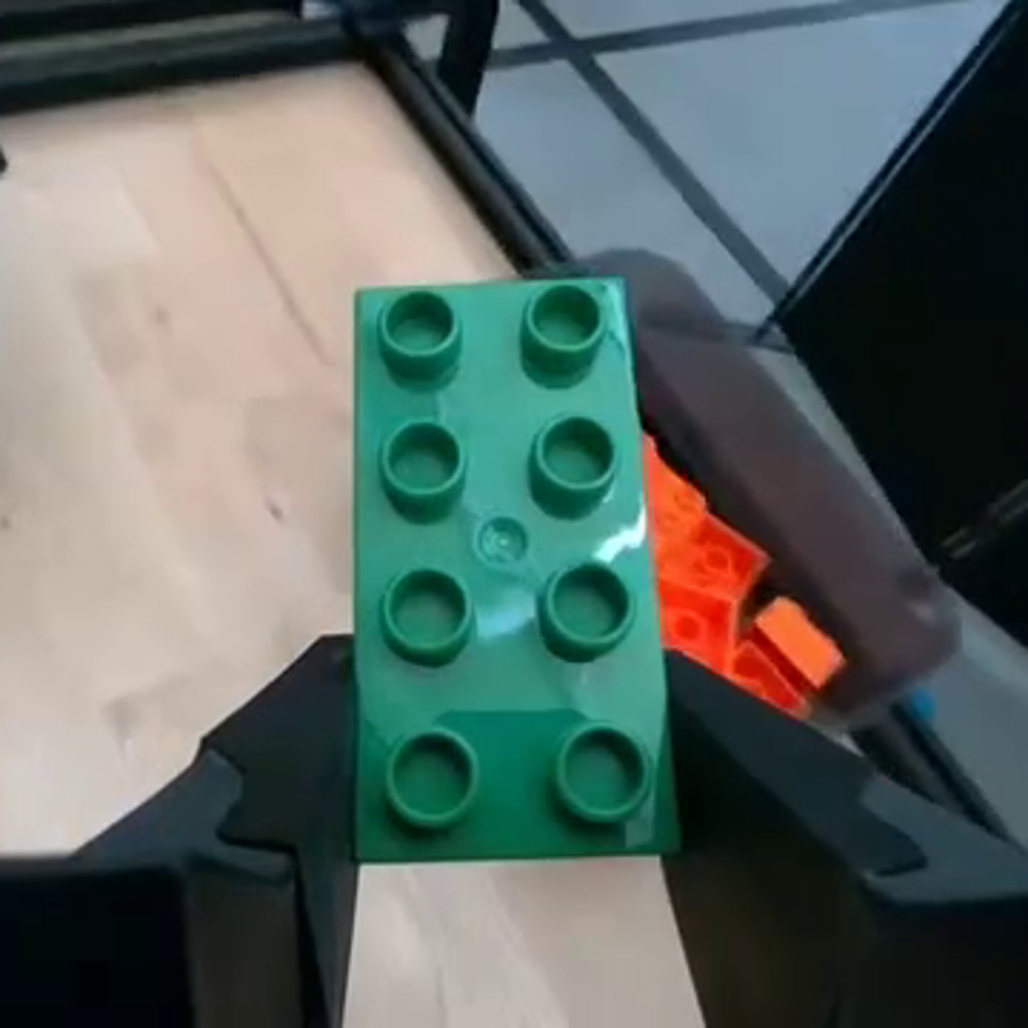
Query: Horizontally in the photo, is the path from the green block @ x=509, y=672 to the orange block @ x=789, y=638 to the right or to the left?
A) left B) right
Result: B
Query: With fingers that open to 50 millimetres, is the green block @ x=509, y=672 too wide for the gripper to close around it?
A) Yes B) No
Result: B
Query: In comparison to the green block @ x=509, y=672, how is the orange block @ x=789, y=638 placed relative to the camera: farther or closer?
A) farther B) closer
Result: A
